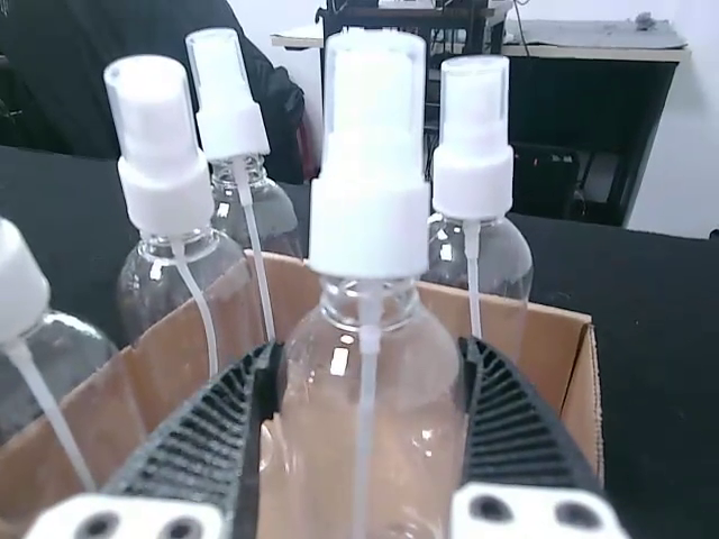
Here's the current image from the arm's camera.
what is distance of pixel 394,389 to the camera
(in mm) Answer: 110 millimetres.
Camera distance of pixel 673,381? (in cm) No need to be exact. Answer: It's roughly 25 centimetres from the lens.
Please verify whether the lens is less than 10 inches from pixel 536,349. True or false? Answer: true
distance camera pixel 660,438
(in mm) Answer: About 221 millimetres from the camera.
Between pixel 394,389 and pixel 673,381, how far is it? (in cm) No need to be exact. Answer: That's roughly 20 centimetres.
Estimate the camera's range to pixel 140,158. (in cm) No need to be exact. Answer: The camera is 14 centimetres from pixel 140,158.
